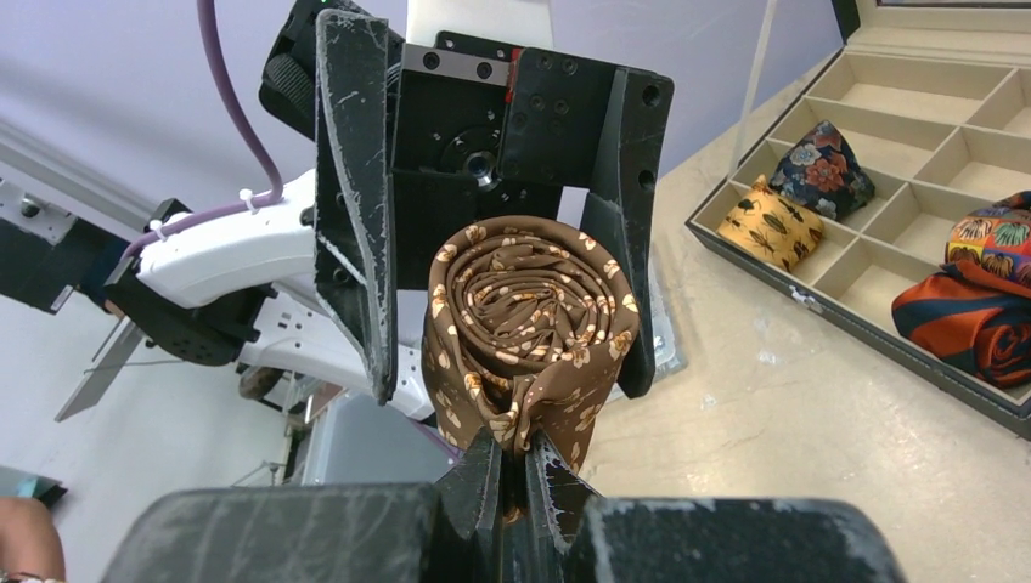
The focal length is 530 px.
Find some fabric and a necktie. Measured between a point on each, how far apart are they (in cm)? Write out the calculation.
Fabric: at (531, 315), depth ≈ 14.8 cm
Necktie: at (961, 312), depth ≈ 32.9 cm
Gap in the image plane ≈ 27.4 cm
Depth gap = 32.9 - 14.8 = 18.1 cm
Distance = √(gap in the image plane² + depth gap²) = √(27.4² + 18.1²) = 32.8 cm
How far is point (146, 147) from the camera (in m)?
0.65
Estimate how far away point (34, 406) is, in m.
1.90
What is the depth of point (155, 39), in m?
0.57
